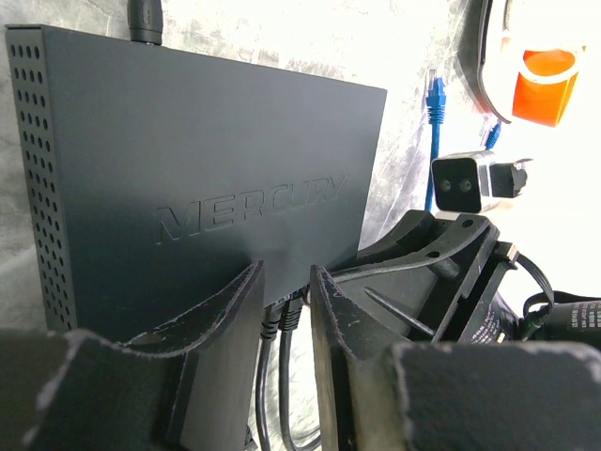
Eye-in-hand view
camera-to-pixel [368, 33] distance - 210 millimetres
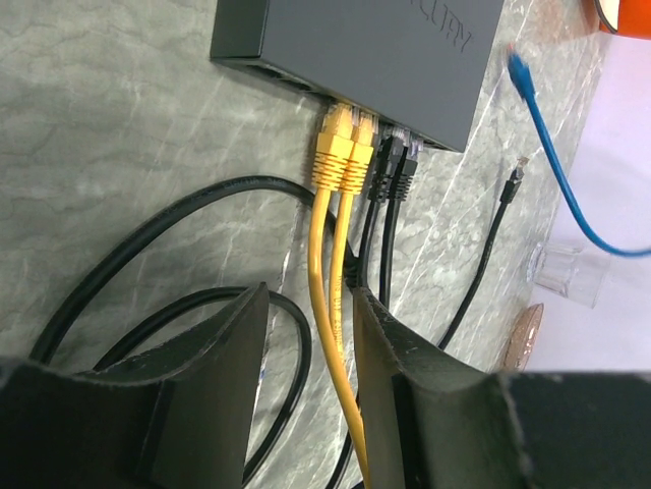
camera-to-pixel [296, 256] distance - 184 millimetres
